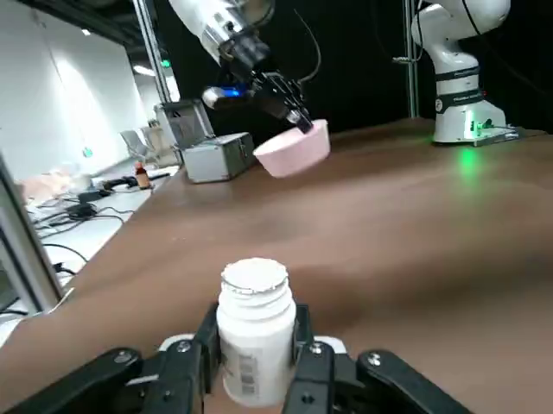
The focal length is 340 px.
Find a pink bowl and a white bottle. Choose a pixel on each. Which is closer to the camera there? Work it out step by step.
Pink bowl: at (292, 151), depth ≈ 45.9 cm
White bottle: at (256, 312), depth ≈ 12.4 cm
Depths: 12.4 < 45.9
Closer: white bottle
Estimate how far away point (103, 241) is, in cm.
79.0
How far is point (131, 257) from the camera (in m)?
0.65
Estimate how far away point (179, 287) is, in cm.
50.5
